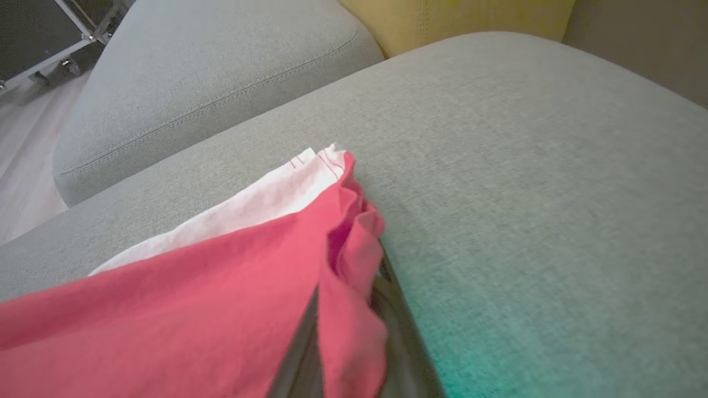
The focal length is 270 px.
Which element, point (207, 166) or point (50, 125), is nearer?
point (207, 166)

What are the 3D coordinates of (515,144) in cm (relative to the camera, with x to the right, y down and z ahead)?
(9.4, -4.5, 15.9)

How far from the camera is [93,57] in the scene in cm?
183.7

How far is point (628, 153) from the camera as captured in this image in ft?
0.458

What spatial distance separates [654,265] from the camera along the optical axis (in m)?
0.109

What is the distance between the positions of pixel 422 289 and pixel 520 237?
0.173 ft

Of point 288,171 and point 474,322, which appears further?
point 288,171

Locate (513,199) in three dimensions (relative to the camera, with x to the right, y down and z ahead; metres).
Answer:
(0.081, -0.011, 0.138)

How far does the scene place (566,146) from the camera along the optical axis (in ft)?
0.493

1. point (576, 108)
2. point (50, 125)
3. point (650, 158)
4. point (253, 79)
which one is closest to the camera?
point (650, 158)

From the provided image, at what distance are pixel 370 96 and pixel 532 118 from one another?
0.119 m

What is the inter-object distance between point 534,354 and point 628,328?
38 millimetres

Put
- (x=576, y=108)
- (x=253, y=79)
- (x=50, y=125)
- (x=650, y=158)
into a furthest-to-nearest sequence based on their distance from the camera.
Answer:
(x=50, y=125) → (x=253, y=79) → (x=576, y=108) → (x=650, y=158)

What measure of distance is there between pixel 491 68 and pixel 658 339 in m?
0.199

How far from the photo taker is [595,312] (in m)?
0.105

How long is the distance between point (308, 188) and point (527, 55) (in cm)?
20.6

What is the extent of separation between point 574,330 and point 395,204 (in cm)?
9.5

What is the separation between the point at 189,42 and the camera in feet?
1.482

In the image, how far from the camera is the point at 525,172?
146mm

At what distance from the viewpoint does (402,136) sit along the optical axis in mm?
183

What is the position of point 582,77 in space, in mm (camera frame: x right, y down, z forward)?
(158, -100, 183)

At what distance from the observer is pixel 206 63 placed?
0.394m

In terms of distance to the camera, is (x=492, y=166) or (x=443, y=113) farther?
(x=443, y=113)
